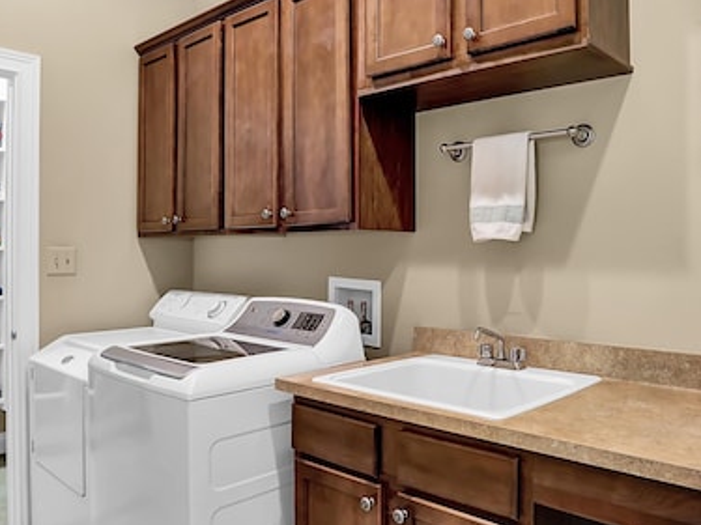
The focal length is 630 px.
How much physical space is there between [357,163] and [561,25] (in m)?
0.79

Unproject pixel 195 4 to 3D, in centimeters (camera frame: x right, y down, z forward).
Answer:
(-81, -136, 333)

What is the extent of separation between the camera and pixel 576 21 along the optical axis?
1.47 metres

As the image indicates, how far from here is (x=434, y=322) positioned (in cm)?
220

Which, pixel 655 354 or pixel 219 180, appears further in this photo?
pixel 219 180

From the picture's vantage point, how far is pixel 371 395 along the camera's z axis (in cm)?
157

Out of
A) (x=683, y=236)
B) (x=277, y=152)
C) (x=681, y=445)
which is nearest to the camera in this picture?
(x=681, y=445)

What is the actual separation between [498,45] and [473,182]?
1.53 feet

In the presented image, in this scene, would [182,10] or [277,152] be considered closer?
[277,152]

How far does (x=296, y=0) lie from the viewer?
7.32ft

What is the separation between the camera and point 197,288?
334 centimetres

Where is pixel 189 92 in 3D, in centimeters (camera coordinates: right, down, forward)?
(-69, -74, 278)

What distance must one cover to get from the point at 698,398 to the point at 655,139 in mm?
690

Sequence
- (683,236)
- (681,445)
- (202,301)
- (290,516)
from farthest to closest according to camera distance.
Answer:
(202,301)
(290,516)
(683,236)
(681,445)

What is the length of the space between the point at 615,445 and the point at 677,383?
23.1 inches

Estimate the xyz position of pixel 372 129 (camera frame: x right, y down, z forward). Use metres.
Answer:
(0.08, -0.45, 2.08)

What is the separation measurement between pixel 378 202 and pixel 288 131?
0.44 metres

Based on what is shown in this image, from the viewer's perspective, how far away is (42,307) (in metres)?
2.82

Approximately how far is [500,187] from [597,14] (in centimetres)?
57

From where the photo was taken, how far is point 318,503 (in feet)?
5.63

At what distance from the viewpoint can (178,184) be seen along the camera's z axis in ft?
9.33

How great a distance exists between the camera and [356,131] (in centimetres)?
204

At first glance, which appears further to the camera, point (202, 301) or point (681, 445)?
point (202, 301)
